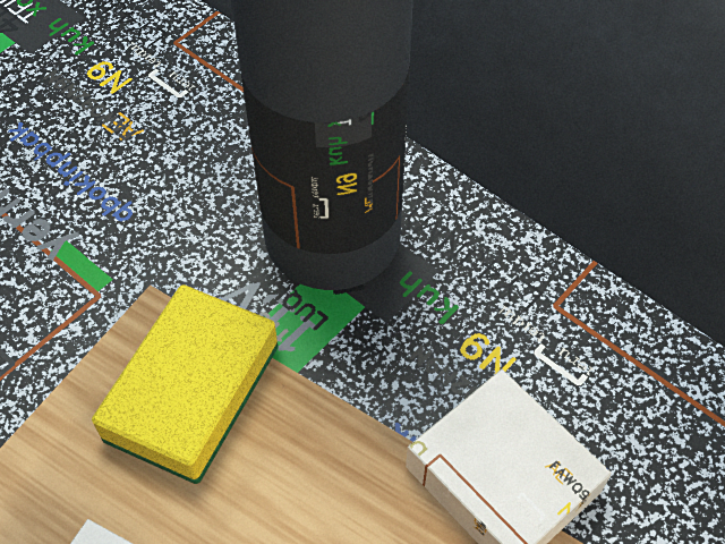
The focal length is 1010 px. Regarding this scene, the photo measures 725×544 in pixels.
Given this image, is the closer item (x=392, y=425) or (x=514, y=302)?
(x=392, y=425)

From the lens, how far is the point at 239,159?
0.687m

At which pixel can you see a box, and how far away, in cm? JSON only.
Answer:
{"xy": [505, 466], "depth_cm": 53.3}

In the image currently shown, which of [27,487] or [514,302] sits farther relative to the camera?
[514,302]

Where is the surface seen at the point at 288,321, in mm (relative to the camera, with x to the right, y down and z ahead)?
(-45, 30, 617)

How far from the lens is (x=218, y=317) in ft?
1.916

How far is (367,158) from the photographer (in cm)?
53.2

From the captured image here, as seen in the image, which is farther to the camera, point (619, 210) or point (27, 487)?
point (619, 210)

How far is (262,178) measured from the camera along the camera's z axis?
0.568 meters

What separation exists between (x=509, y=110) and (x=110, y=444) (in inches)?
18.69

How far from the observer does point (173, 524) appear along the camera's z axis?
54.7 centimetres

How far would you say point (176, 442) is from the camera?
54.1cm

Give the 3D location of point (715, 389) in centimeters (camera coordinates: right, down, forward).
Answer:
(20.8, 6.9, 59.1)

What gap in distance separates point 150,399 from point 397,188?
0.182 metres

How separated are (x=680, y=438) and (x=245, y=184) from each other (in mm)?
318

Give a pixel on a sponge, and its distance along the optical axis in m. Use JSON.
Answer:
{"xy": [187, 383], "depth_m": 0.561}

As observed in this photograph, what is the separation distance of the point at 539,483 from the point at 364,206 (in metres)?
0.178

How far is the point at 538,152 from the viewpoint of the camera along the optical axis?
2.916ft

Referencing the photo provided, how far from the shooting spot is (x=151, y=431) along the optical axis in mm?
545
